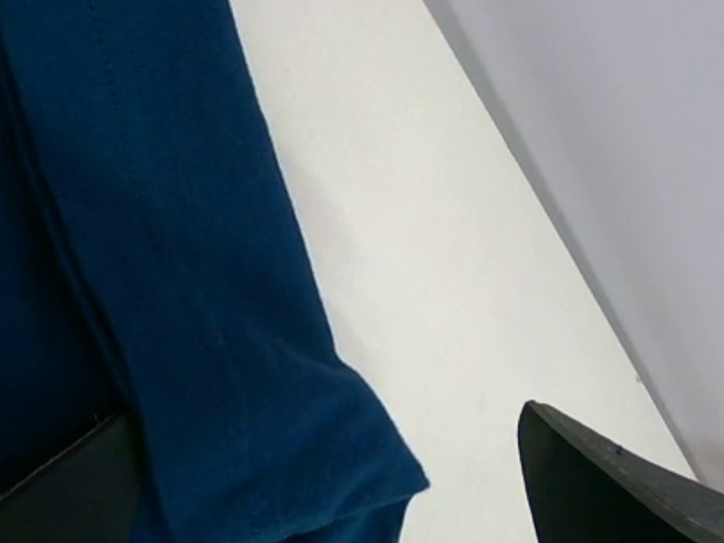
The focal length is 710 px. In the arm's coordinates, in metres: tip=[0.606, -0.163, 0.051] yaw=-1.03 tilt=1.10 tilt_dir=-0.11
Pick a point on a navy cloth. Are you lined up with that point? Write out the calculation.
Navy cloth: pixel (31, 233)
Where the gripper would land if it went straight down: (262, 408)
Offset right in the picture: about -0.049 m
Offset up in the picture: about 0.039 m
Picture right, in the arm's axes = (cos(yaw), sin(yaw)) = (cos(-1.03), sin(-1.03)) = (0.515, -0.857)
Picture up, in the arm's axes = (-sin(yaw), cos(yaw)) = (0.857, 0.515)
Move = offset right * picture right + offset up * picture up = -0.049 * (0.515, -0.857) + 0.039 * (0.857, 0.515) = (0.008, 0.062) m
Target = tip + move = (0.606, -0.163) + (0.008, 0.062) = (0.614, -0.101) m
Distance to move = sqrt(0.008^2 + 0.062^2) = 0.063 m
Lined up (within 0.02 m)? 0.063 >= 0.02, so no
